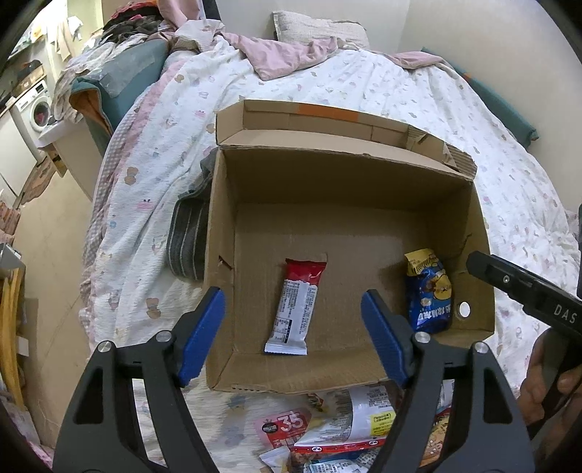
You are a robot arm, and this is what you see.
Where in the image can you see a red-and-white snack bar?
(296, 309)
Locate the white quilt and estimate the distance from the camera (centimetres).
(381, 84), 56.9 centimeters
